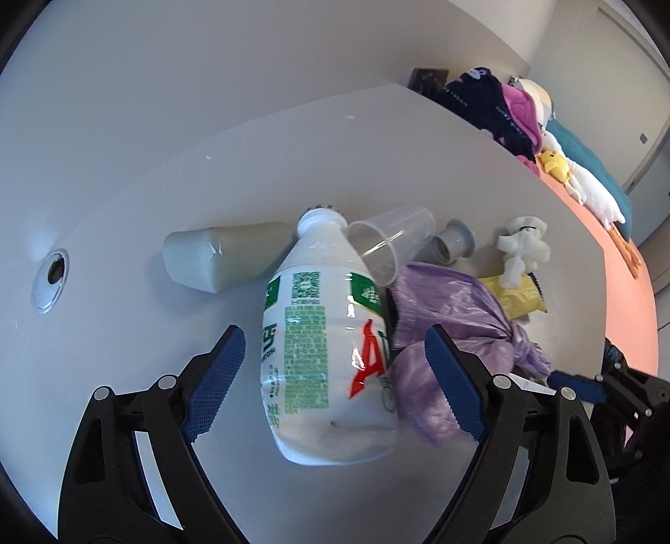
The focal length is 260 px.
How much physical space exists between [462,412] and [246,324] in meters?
0.12

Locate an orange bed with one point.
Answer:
[632,307]

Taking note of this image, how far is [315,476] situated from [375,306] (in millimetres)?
99

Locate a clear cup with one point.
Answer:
[390, 243]

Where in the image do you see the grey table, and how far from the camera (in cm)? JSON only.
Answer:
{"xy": [126, 201], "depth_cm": 17.0}

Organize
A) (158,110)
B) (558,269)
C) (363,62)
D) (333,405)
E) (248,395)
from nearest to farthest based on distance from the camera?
(333,405)
(248,395)
(158,110)
(558,269)
(363,62)

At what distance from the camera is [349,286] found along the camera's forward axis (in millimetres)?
119

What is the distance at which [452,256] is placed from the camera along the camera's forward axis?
16.8cm

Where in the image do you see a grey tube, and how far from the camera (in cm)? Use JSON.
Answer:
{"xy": [218, 255], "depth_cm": 11.4}

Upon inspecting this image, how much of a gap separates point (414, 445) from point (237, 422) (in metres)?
0.10

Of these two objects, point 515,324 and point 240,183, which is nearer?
point 515,324

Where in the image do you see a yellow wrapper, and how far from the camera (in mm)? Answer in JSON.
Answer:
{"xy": [515, 297], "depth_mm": 155}

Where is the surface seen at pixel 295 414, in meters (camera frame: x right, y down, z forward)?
(-0.016, 0.058, 0.089)

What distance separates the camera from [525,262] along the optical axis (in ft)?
0.56

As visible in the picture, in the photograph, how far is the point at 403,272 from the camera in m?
0.16

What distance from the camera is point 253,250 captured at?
0.13 m

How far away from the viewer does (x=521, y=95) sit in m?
0.37

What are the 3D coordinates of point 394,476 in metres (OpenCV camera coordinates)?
(0.032, 0.118, 0.107)

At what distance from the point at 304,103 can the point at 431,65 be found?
1.179 ft

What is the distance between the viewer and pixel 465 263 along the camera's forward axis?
0.19m

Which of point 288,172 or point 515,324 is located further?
point 288,172

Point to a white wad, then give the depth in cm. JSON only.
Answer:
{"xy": [524, 247], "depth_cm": 17.0}

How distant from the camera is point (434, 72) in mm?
420
